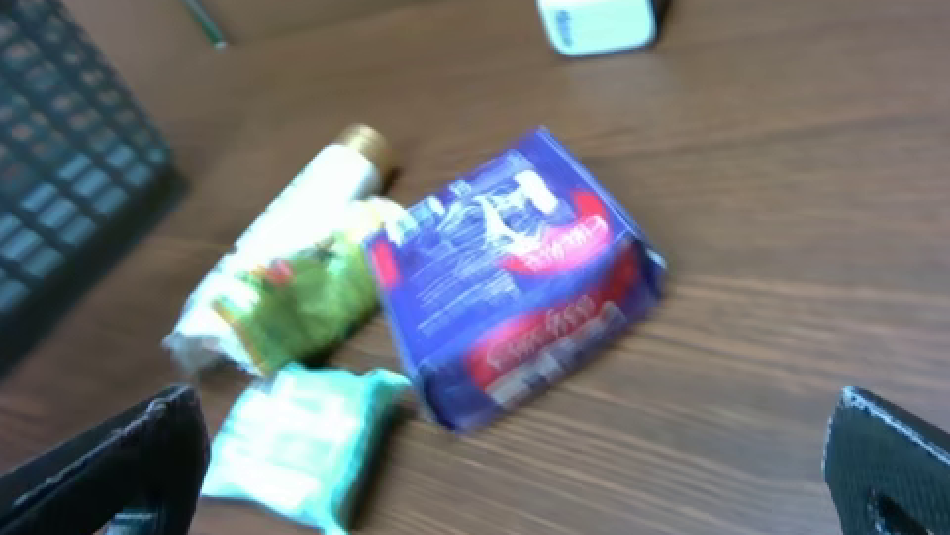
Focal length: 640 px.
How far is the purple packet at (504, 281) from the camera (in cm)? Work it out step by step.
Physical span ~ 12.2 cm
Endpoints: (399, 347), (622, 208)
Apparent span = sqrt((622 - 399)**2 + (347 - 208)**2) = 263 px
Depth = focal length * physical span / apparent span = 640 * 12.2 / 263 = 29.7 cm
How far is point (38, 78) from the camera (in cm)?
52.6
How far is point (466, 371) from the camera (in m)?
0.288
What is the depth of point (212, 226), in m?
0.580
